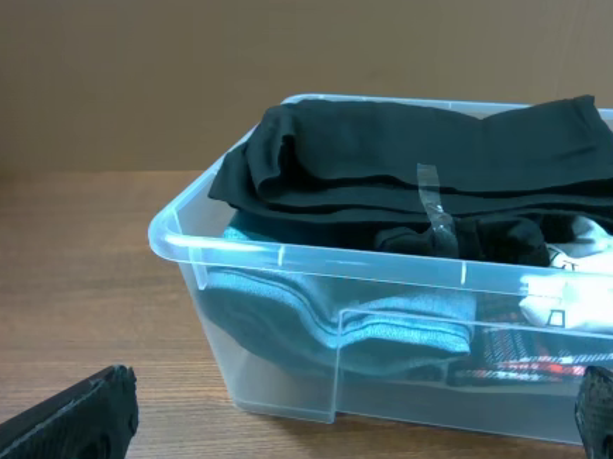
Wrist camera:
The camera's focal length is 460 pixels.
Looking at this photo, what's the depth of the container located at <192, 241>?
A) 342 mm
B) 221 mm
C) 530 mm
B
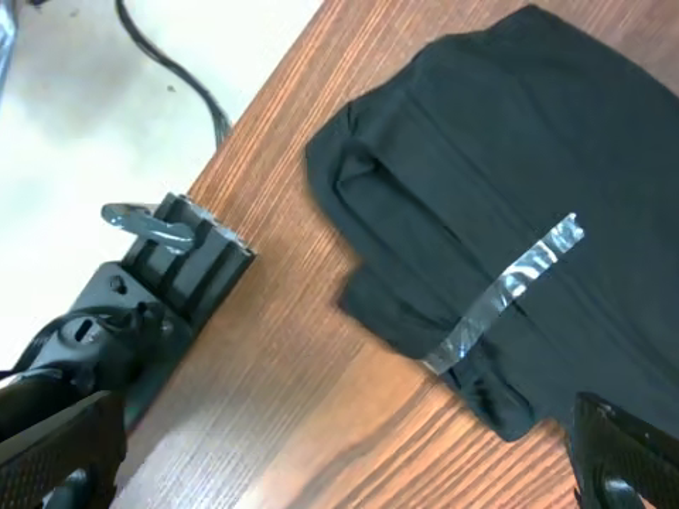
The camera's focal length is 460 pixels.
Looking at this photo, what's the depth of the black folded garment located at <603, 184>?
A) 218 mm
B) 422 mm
A
